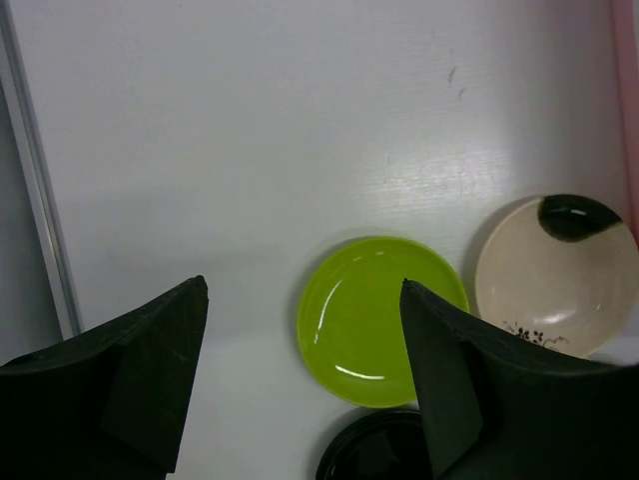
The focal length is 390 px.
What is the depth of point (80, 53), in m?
0.32
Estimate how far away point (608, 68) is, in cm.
33.5
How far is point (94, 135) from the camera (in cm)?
32.3
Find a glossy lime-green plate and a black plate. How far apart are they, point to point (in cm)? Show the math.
Glossy lime-green plate: pixel (349, 322), depth ≈ 34.5 cm
Black plate: pixel (382, 447), depth ≈ 35.5 cm
Difference in the image plane ≈ 12.0 cm
Depth difference = 35.5 − 34.5 = 1.0 cm
Straight-line distance = √(difference in the image plane² + depth difference²) = √(12.0² + 1.0²) = 12.0 cm
